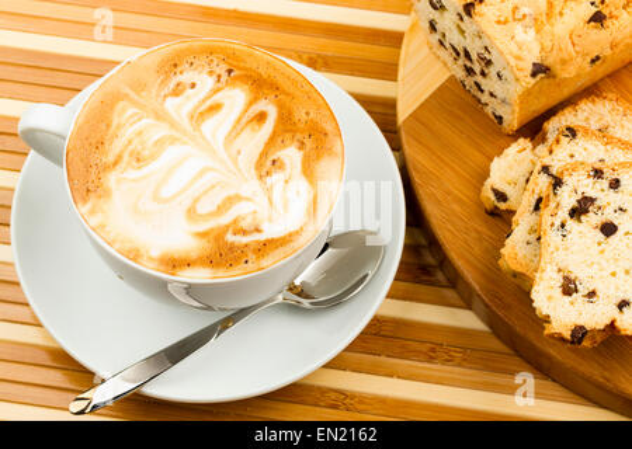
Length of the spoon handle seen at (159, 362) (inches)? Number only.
3.5

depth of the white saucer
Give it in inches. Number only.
17.5

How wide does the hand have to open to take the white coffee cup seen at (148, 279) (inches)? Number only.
3.9

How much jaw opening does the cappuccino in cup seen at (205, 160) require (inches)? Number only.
4.0

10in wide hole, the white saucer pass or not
yes

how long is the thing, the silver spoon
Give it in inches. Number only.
5.5

